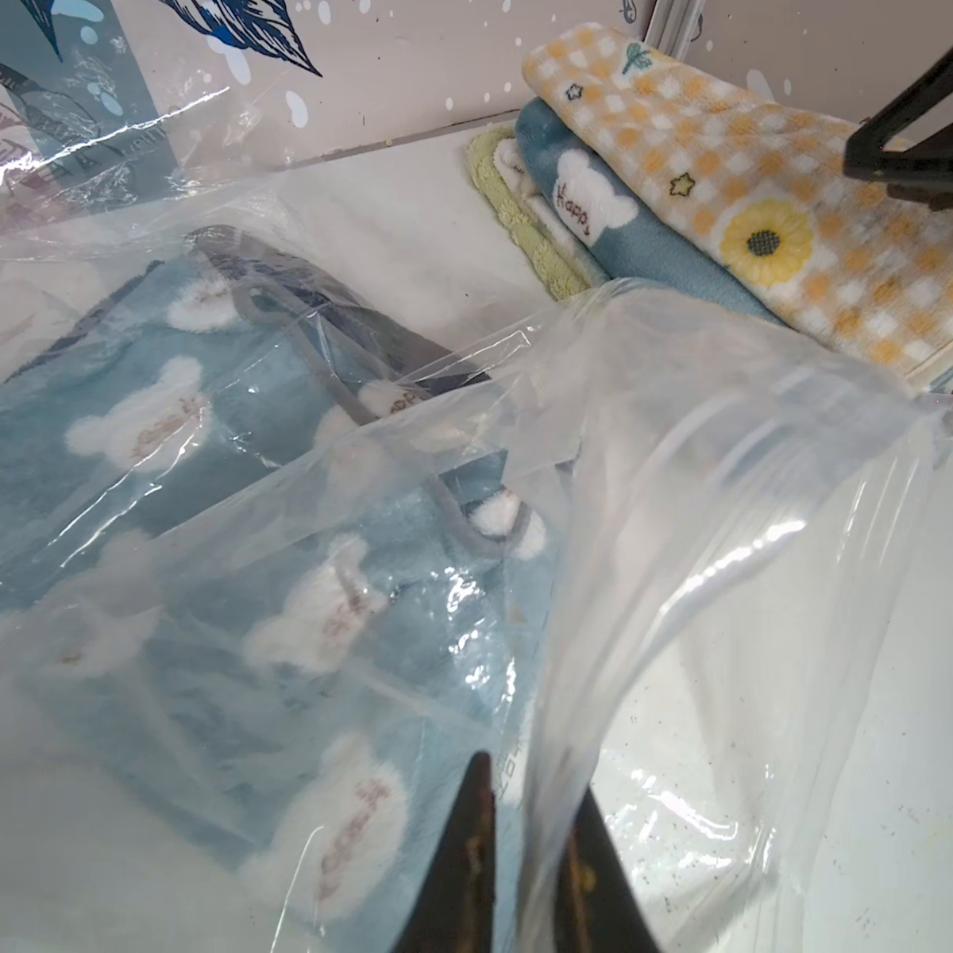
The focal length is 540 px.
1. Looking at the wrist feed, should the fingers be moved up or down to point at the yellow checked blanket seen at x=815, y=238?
Up.
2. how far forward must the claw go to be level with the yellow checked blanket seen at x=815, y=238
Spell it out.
Two hundred seventy-six millimetres.
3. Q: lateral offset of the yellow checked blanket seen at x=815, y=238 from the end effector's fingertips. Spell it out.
One hundred seventy-six millimetres to the right.
